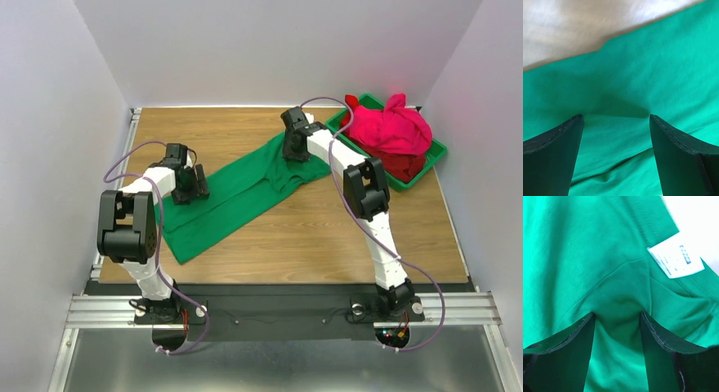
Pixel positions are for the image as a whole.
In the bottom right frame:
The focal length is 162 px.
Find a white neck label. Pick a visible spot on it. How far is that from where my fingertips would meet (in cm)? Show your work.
Where the fingertips would meet: pixel (617, 316), depth ≈ 14.9 cm
White neck label: pixel (675, 254), depth ≈ 12.7 cm
Ahead = object depth - fingertip depth = 12.7 - 14.9 = -2.2 cm
Right of the fingertips ≈ 4.7 cm
Down from the fingertips ≈ -5.1 cm
Total distance = √(ahead² + right² + down²) = √((-2.2)² + 4.7² + (-5.1)²) = 7.3 cm
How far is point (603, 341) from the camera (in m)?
0.151
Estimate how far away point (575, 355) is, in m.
0.091
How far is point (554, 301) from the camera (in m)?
0.142
